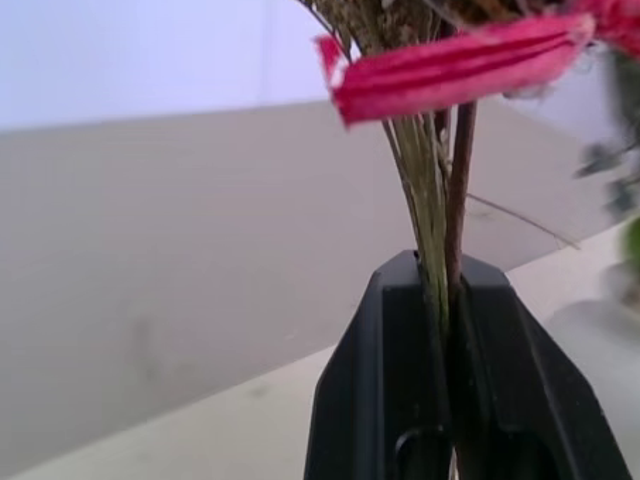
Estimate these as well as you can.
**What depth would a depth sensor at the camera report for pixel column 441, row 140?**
7.6 centimetres

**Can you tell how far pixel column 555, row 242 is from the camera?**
53.5 centimetres

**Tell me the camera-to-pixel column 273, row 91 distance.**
71.7 centimetres

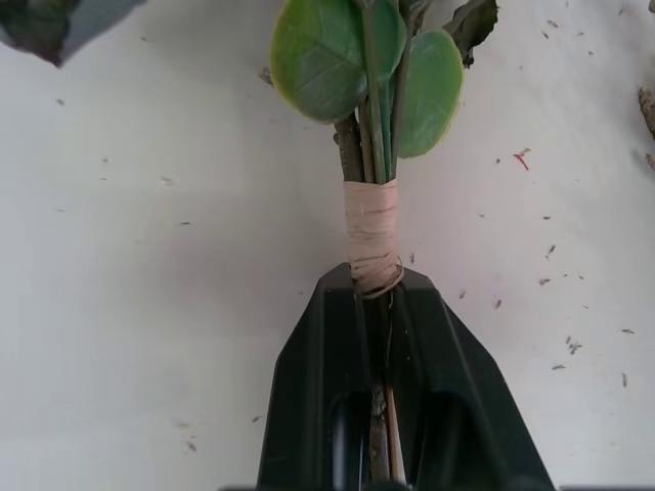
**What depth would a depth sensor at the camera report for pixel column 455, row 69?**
8.4 centimetres

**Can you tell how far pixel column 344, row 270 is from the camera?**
9.1 centimetres

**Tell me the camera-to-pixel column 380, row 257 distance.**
8.5 centimetres

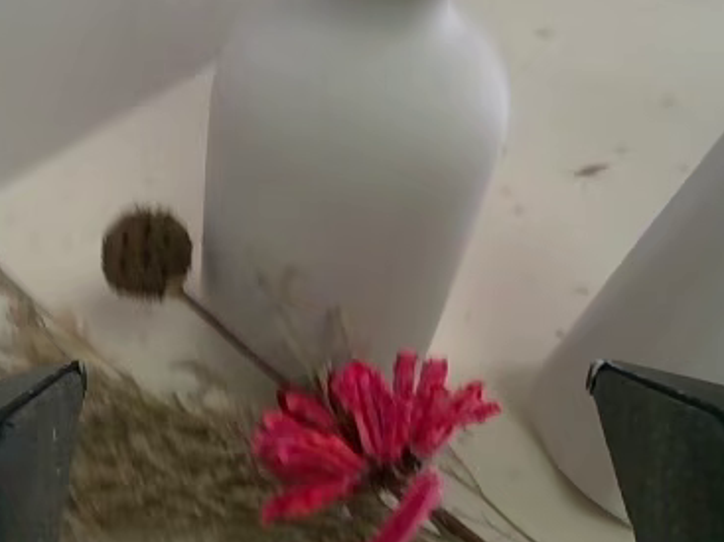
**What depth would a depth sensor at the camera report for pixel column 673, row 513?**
8.8 centimetres

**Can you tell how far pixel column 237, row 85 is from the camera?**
18.8 centimetres

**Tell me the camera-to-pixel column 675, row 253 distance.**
19.8 centimetres

